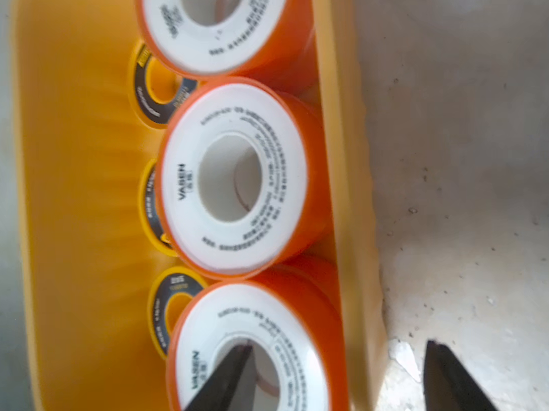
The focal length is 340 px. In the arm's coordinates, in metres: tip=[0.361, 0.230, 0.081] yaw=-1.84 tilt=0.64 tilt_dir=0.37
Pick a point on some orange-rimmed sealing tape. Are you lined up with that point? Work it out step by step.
Orange-rimmed sealing tape: pixel (207, 181)
Spot straight below the gripper: (386, 293)
Error right in the picture: about -0.059 m
Error up in the picture: about 0.048 m
Picture right, in the arm's axes = (cos(yaw), sin(yaw)) = (cos(-1.84), sin(-1.84)) = (-0.266, -0.964)
Picture up, in the arm's axes = (-sin(yaw), cos(yaw)) = (0.964, -0.266)
Move = error right * picture right + error up * picture up = -0.059 * (-0.266, -0.964) + 0.048 * (0.964, -0.266) = (0.062, 0.044) m
Goal = tip + move = (0.361, 0.230) + (0.062, 0.044) = (0.423, 0.274) m
Length of the move = sqrt(0.062^2 + 0.044^2) = 0.076 m
Lined up (within 0.02 m)? 0.076 >= 0.02, so no
